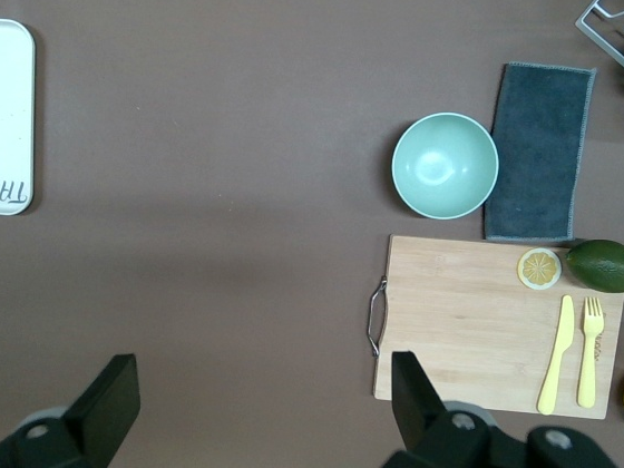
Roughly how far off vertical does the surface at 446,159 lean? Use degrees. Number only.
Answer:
77
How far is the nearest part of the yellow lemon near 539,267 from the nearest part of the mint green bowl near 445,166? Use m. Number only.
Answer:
0.106
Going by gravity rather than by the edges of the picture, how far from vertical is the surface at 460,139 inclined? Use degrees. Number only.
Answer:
57
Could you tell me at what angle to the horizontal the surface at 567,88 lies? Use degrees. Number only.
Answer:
2
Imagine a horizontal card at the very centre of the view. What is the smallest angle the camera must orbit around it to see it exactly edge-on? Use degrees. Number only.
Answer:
81
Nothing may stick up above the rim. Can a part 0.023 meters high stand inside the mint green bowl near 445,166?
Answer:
Yes
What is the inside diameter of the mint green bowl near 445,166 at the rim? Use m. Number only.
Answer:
0.122
